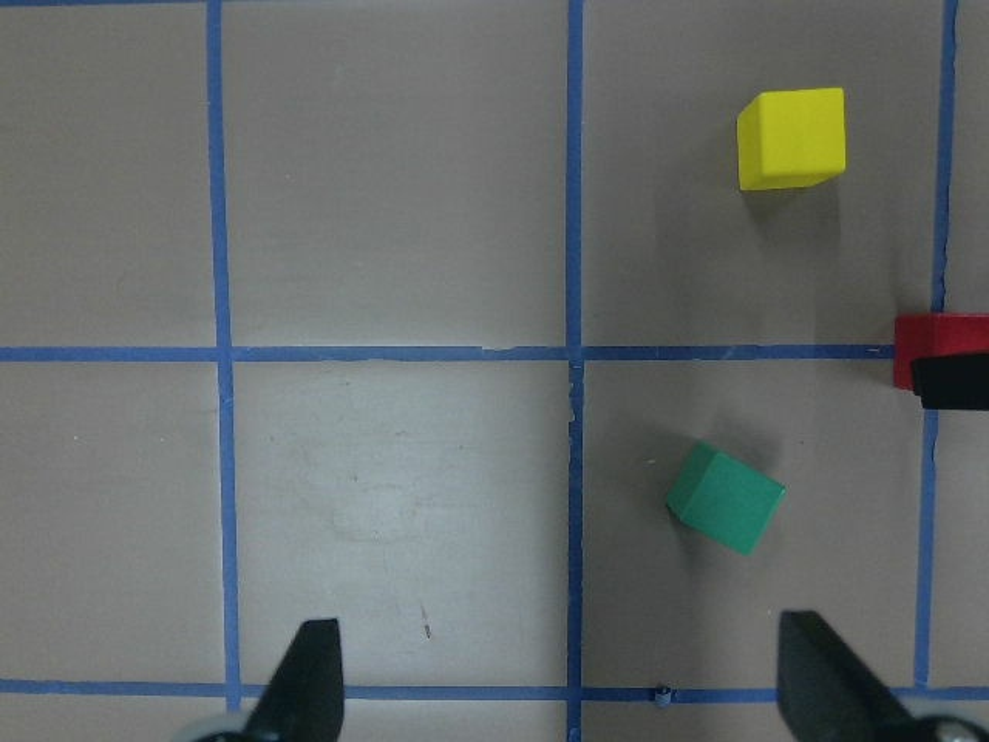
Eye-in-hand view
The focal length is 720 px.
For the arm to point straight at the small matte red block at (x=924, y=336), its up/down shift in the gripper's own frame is 48mm up.
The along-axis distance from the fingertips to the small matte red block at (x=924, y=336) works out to 293mm.
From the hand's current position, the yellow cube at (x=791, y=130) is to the right.
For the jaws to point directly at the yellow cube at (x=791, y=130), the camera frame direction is up.
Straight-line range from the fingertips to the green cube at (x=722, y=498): 304mm.
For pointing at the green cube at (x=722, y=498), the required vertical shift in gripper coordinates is down.
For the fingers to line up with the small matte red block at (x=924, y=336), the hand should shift 249mm right.
